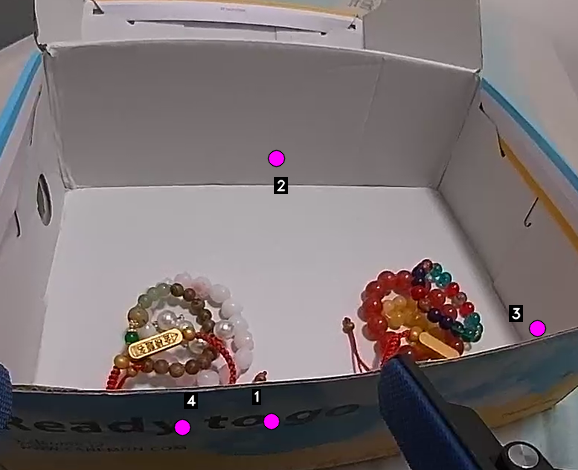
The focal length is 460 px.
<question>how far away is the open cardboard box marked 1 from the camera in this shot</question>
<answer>14 cm</answer>
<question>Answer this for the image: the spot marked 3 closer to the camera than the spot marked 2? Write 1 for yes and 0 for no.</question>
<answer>1</answer>
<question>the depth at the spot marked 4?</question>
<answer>13 cm</answer>
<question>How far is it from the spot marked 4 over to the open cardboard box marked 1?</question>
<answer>3 cm</answer>
